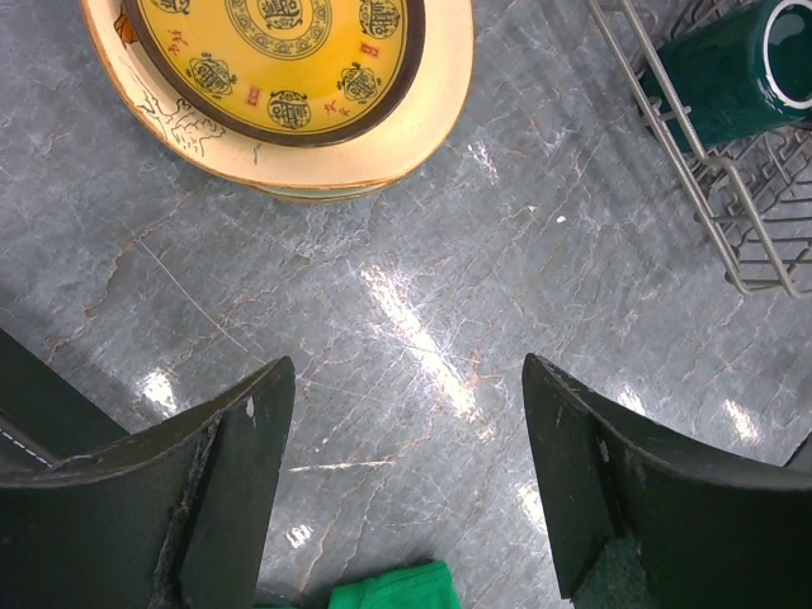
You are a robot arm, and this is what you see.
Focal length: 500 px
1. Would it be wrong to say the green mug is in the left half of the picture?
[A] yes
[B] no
A
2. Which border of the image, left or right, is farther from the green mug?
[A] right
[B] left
B
